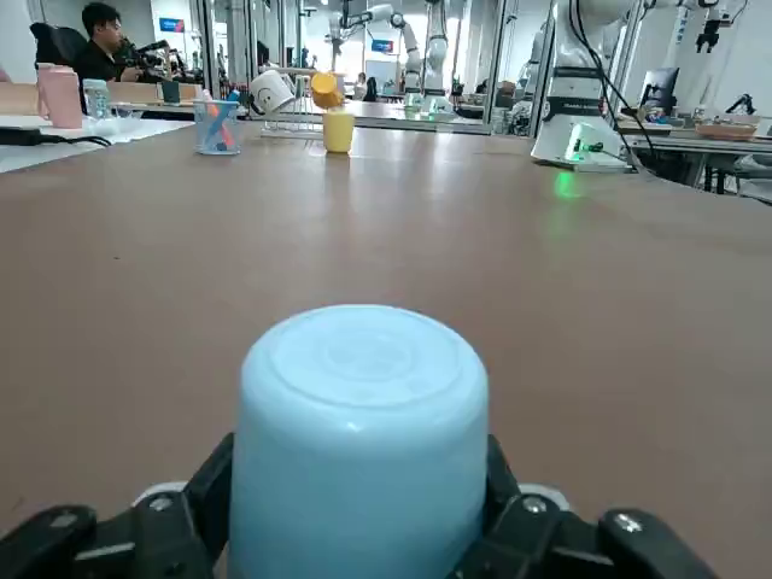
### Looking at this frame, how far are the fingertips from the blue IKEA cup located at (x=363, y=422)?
0.069 meters.

